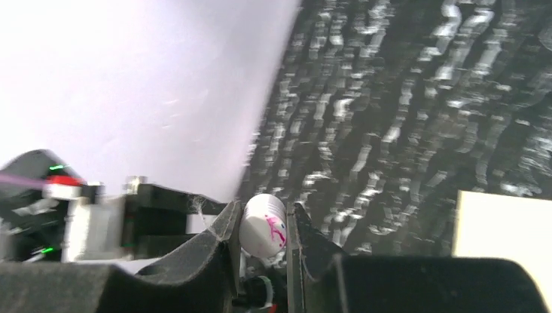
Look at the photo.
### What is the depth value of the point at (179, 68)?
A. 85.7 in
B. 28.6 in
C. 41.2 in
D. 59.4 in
B.

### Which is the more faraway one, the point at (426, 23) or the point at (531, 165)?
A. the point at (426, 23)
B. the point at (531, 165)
A.

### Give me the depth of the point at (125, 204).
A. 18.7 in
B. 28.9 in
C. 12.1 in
C.

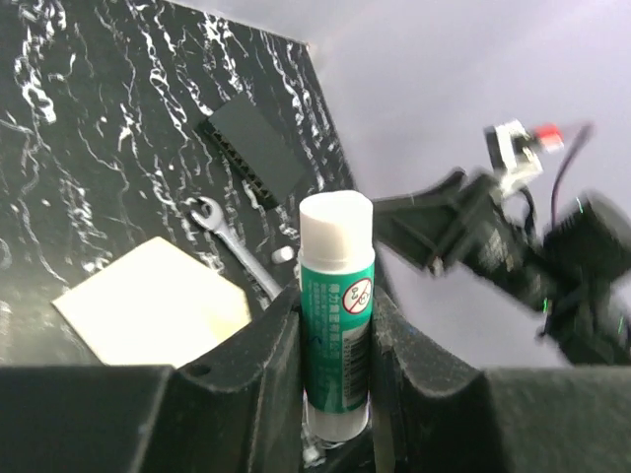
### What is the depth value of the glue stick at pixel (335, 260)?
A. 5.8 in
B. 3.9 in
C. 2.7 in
B.

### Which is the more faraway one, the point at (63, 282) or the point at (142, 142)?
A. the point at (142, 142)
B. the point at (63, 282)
A.

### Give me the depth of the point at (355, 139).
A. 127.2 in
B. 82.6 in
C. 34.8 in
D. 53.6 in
C.

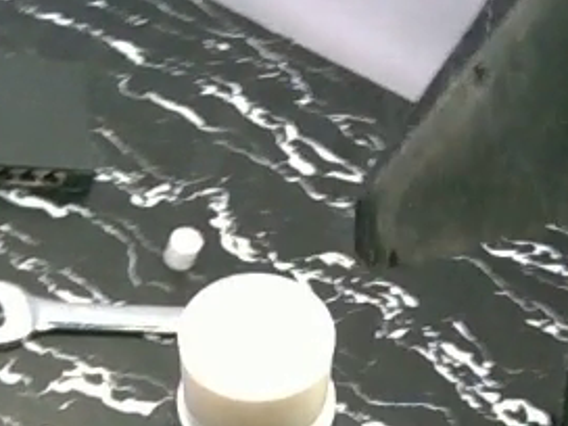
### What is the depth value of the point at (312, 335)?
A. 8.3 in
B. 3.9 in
B.

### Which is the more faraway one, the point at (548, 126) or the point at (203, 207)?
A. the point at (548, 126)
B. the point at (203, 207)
B.

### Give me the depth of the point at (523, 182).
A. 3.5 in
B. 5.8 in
B.

